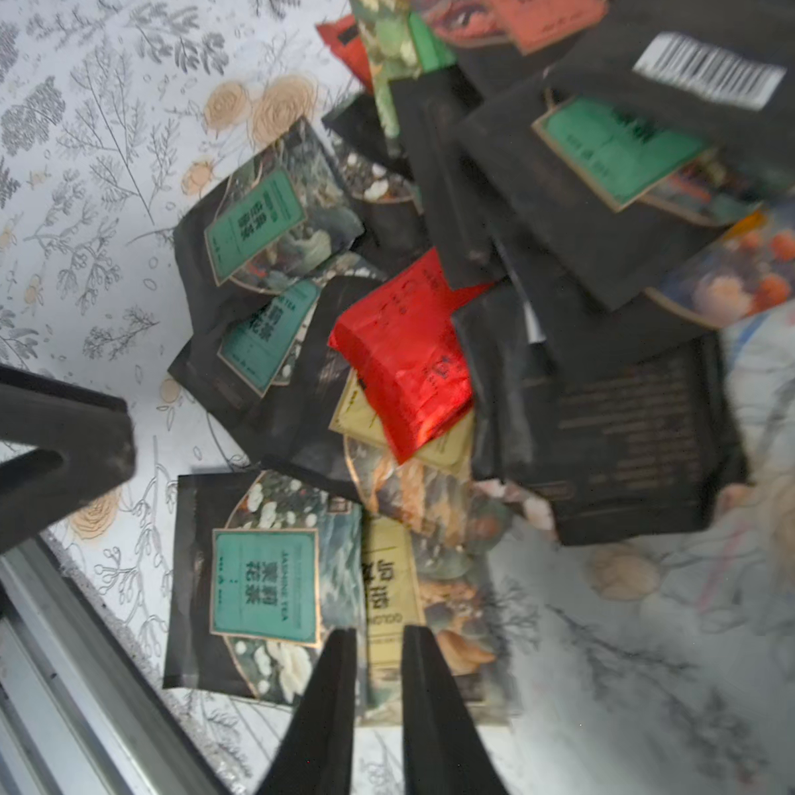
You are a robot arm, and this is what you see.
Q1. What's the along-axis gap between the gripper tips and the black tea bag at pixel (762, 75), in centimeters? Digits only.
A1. 8.5

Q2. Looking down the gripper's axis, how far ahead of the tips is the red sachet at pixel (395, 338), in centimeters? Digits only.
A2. 8.1

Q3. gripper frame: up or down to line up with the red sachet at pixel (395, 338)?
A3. up

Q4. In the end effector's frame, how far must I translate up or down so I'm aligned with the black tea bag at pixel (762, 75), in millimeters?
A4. 107 up

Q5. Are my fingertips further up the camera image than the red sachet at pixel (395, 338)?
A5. no

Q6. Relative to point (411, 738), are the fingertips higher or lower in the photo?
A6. higher

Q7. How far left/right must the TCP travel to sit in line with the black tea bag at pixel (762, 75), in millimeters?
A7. 105 to the right

